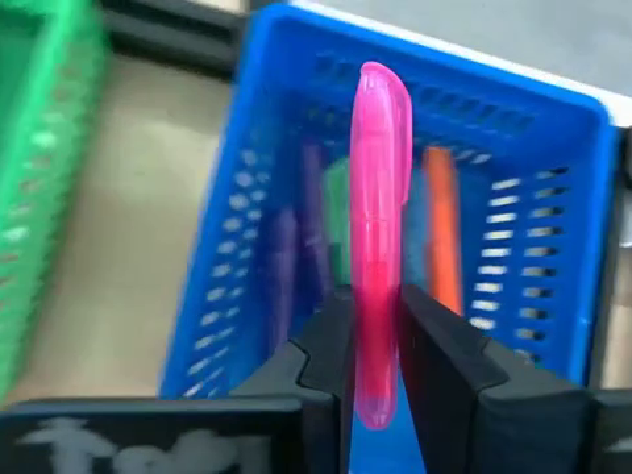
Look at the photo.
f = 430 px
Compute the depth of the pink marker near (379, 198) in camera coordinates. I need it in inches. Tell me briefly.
The camera sees the pink marker near (379, 198) at a depth of 4.1 in.
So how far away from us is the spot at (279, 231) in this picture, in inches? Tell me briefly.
Along the camera's viewing axis, the spot at (279, 231) is 6.4 in out.
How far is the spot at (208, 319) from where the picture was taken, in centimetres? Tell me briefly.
The range from the camera to the spot at (208, 319) is 12.1 cm.
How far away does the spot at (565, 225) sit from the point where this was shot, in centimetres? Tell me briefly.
From the lens, the spot at (565, 225) is about 13.4 cm away.
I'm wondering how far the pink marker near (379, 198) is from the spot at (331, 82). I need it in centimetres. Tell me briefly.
The distance separating the spot at (331, 82) and the pink marker near (379, 198) is roughly 5.7 cm.
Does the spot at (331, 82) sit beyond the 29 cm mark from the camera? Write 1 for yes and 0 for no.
0
